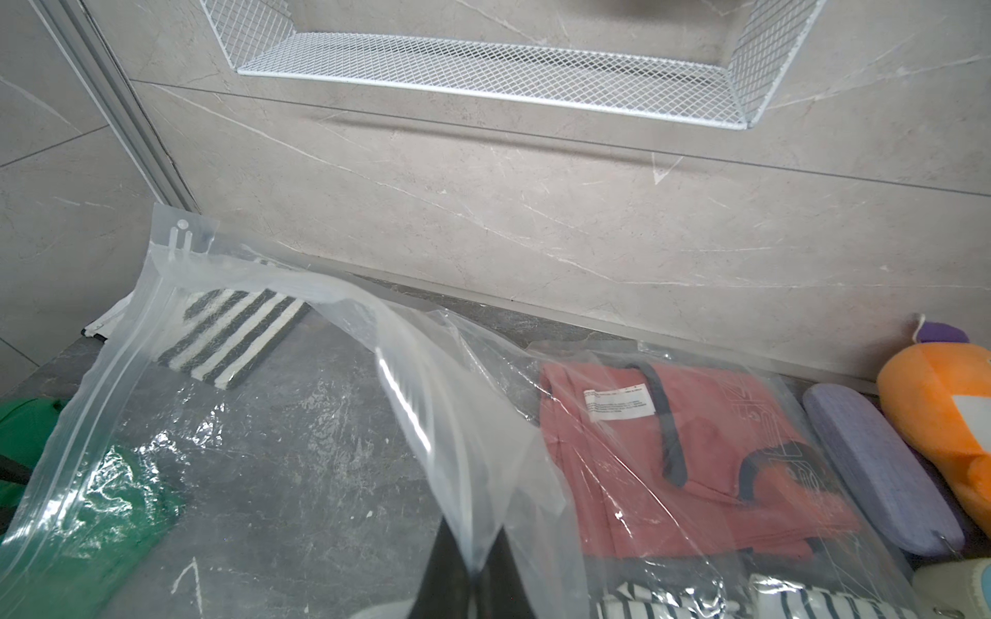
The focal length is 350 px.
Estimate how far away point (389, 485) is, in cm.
35.1
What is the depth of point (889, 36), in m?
0.26
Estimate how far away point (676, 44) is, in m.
0.30
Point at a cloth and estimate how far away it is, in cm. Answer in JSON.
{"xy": [641, 517], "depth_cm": 33.9}
